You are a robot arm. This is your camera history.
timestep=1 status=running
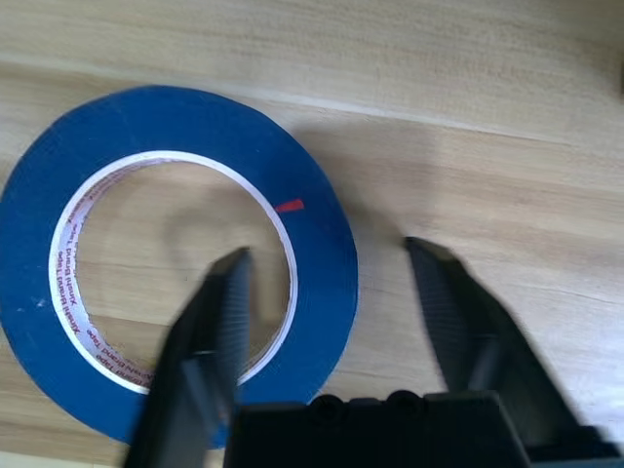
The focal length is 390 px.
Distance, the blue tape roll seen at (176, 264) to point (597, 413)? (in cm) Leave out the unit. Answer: 18.6
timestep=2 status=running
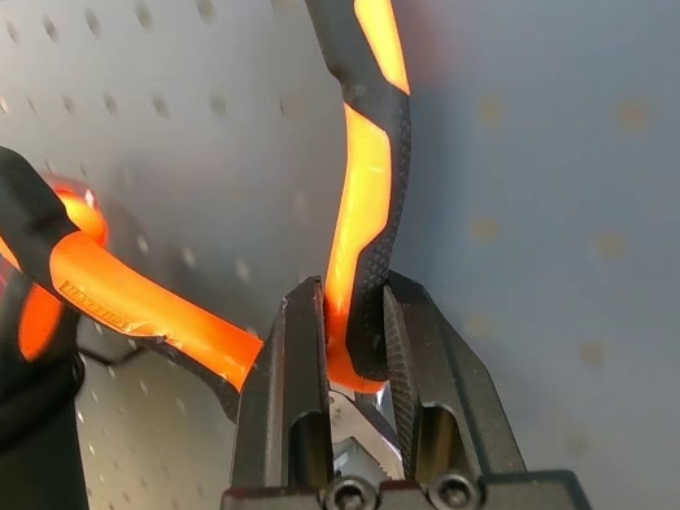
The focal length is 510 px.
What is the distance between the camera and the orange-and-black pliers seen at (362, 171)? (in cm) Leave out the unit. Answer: 10.7
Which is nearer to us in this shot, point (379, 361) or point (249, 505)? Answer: point (249, 505)
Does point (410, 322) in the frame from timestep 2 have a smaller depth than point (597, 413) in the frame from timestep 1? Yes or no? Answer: yes
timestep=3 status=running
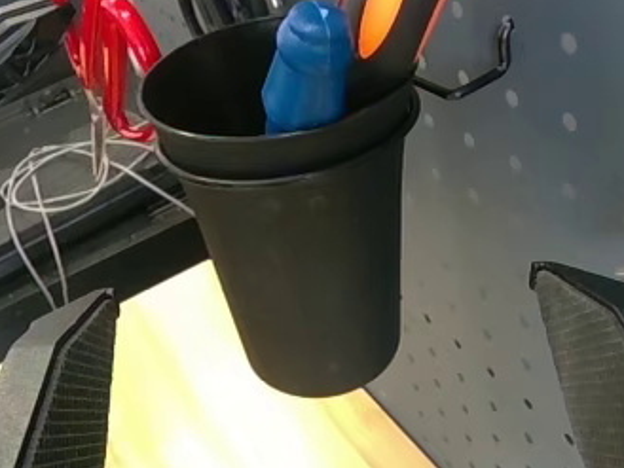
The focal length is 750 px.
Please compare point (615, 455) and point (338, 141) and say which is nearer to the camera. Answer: point (615, 455)
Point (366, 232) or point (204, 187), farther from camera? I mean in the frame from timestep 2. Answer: point (204, 187)
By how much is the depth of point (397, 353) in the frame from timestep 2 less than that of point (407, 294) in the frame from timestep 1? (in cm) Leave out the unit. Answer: 5.4
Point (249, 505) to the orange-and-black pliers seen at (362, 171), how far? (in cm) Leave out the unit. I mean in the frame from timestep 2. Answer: 6.8
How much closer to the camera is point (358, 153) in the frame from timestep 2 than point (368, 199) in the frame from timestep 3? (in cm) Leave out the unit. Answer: 14.1
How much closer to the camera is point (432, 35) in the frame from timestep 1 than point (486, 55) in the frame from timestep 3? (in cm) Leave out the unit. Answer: 11.8
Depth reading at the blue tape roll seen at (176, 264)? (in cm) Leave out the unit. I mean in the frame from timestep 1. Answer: 15.5
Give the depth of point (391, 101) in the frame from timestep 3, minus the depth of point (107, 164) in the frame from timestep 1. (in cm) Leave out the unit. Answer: 9.3
